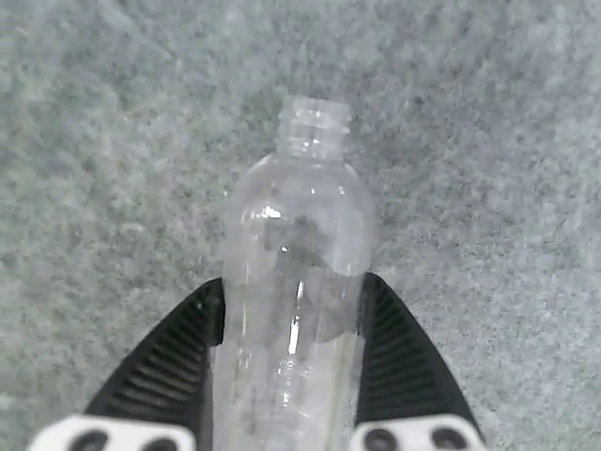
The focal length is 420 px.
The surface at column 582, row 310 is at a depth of 15.9 centimetres.
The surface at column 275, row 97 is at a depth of 12.4 centimetres.
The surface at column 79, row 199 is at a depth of 12.5 centimetres.
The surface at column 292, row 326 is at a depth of 13.3 centimetres.
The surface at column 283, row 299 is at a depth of 13.1 centimetres.
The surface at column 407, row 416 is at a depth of 8.2 centimetres.
